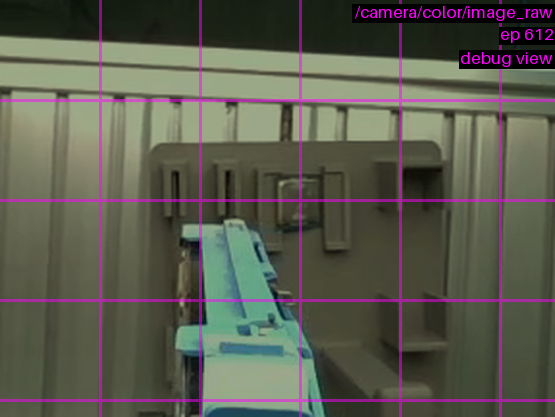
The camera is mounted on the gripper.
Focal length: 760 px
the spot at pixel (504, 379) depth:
582 mm
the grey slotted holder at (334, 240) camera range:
538 mm
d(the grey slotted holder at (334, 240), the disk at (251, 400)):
425 mm
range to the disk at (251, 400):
114 mm
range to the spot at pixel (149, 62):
526 mm
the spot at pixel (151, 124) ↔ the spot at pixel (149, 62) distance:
44 mm
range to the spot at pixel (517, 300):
580 mm
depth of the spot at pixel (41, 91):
513 mm
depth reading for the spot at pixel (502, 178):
573 mm
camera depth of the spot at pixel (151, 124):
527 mm
